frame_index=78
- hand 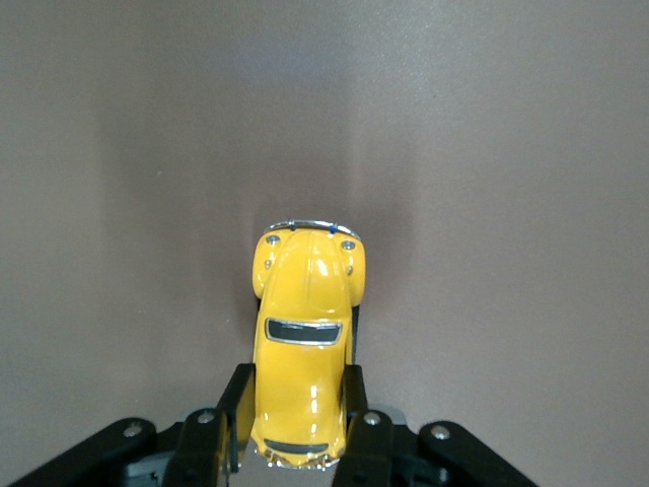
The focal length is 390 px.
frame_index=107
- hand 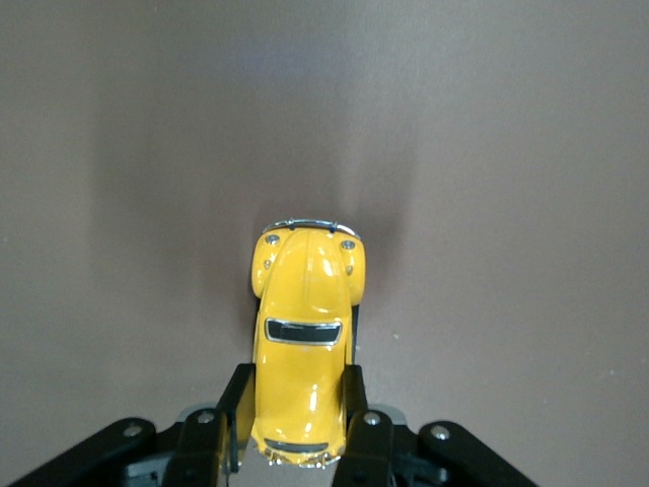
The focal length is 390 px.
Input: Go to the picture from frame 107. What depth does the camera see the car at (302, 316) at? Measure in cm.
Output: 15.3 cm
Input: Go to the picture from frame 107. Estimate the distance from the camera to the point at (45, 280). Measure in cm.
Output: 17.1 cm
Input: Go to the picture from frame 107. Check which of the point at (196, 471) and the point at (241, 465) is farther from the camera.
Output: the point at (241, 465)
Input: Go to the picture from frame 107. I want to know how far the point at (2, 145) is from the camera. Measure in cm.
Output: 16.2 cm
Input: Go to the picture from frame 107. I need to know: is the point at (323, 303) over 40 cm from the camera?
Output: nope
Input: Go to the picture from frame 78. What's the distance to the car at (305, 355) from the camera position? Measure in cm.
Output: 14.9 cm
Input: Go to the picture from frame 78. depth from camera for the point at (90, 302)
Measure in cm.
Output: 18.3 cm
